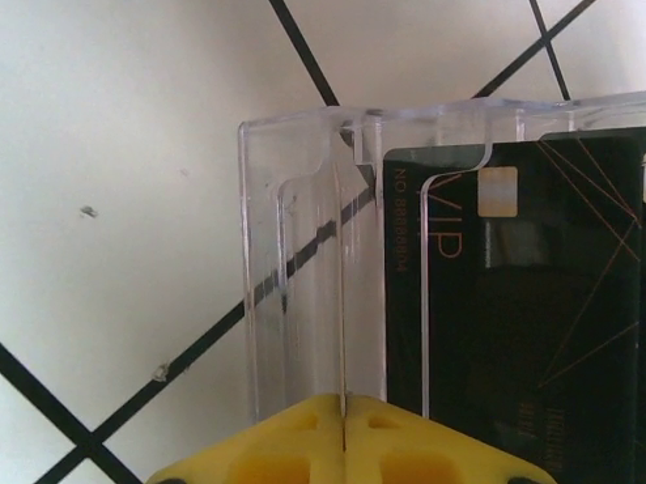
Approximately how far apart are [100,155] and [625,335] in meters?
0.112

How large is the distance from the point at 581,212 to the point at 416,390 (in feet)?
0.167

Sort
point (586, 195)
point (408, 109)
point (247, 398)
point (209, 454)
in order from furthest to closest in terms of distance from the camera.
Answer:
point (408, 109)
point (247, 398)
point (586, 195)
point (209, 454)

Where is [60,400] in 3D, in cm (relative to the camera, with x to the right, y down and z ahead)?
(-5.7, 3.4, 11.3)

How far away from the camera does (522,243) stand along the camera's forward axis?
0.098 metres

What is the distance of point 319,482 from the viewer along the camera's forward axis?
0.209 ft

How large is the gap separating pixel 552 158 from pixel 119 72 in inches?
3.63

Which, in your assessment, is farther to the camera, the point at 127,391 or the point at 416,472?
the point at 127,391

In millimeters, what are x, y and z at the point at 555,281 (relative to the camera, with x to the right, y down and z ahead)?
(44, 8, 97)

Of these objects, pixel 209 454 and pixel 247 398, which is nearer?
pixel 209 454

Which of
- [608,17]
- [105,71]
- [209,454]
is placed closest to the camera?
[209,454]

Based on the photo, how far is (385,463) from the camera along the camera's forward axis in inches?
2.74

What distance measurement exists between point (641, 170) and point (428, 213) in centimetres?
4.0

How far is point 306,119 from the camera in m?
0.140

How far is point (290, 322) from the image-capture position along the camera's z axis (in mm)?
141

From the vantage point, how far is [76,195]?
0.111 m

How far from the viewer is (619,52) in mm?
222

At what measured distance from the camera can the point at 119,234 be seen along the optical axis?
116mm

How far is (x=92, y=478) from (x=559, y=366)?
0.340ft

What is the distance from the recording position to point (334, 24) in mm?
142

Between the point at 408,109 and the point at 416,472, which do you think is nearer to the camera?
the point at 416,472

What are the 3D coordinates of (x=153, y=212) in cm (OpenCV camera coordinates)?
(-3.9, -0.7, 12.0)

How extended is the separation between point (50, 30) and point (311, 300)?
87 mm
